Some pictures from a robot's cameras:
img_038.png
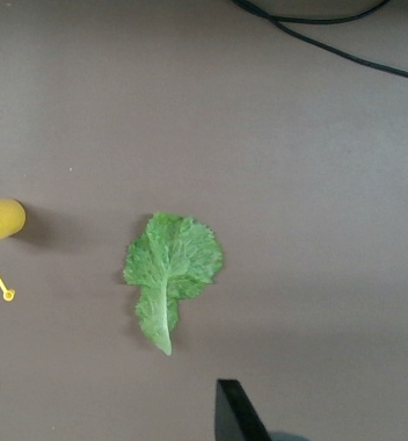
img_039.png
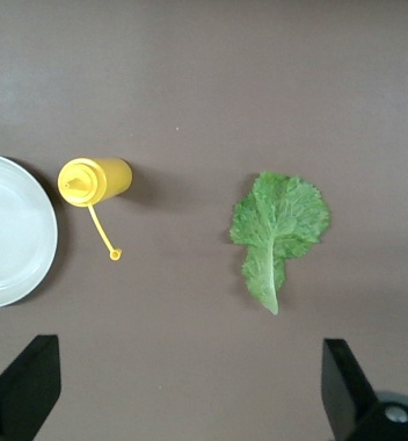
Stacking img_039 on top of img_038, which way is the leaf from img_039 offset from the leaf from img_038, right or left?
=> right
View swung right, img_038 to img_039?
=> no
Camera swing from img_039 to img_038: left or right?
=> right
